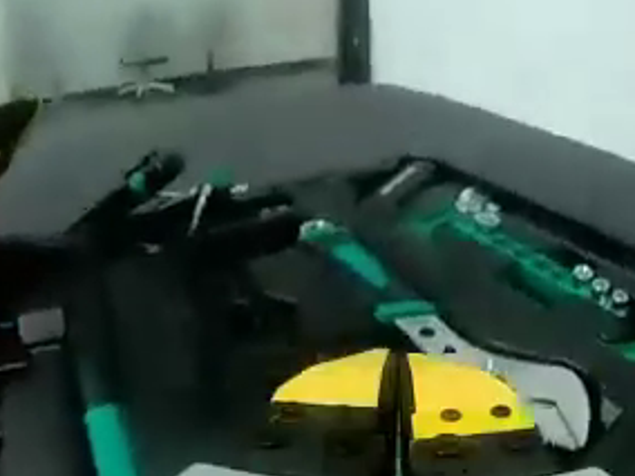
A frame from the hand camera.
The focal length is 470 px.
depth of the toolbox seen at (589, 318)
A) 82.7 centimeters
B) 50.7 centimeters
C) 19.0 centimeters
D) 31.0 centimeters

C)

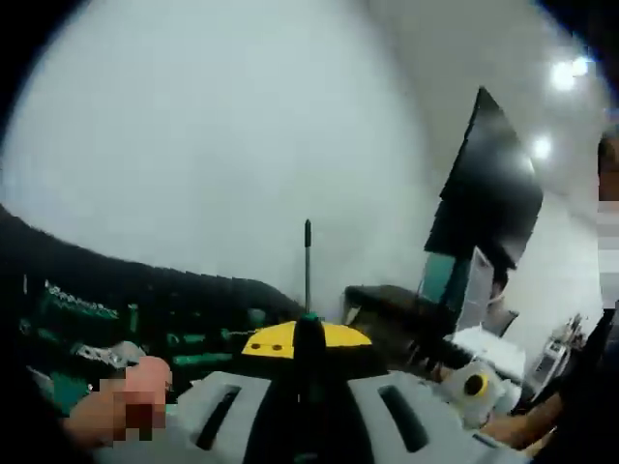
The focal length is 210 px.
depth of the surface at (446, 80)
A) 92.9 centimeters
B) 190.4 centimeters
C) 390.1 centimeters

A)

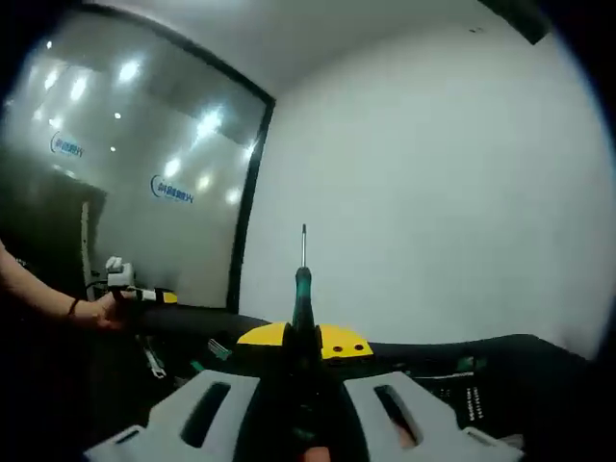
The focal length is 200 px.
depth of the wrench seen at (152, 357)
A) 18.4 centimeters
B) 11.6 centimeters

A)

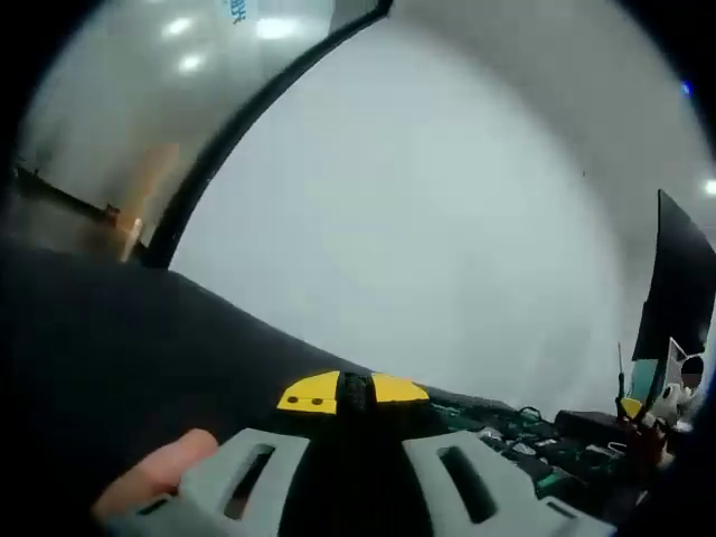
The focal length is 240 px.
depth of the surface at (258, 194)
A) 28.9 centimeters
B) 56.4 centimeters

B)

